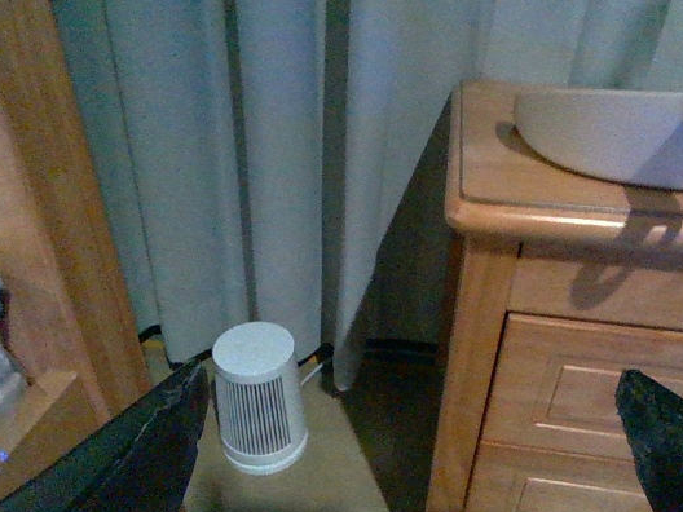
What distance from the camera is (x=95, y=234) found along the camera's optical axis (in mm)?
393

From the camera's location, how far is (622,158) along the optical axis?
0.366 meters

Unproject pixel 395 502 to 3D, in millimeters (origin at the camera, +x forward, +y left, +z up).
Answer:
(705, -75, -345)

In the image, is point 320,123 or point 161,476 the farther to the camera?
point 320,123

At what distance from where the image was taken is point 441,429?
47.2cm

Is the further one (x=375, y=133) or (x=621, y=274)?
(x=375, y=133)

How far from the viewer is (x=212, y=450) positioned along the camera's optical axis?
80.9 centimetres

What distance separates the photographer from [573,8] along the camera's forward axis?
59.3 centimetres

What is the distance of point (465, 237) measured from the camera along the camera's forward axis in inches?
14.41

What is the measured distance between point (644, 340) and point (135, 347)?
16.32 inches

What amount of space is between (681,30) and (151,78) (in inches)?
24.40

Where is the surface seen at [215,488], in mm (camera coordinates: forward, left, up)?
(742, 183, -337)

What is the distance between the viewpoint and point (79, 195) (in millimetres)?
372

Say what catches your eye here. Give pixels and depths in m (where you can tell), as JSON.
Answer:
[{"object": "dustpan", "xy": [651, 140]}, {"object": "small white ribbed appliance", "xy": [259, 397], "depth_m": 0.724}]

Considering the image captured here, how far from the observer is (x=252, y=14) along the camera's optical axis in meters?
0.596

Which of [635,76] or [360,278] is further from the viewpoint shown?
[360,278]

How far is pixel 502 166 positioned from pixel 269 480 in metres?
0.580

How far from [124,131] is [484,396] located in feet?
1.922
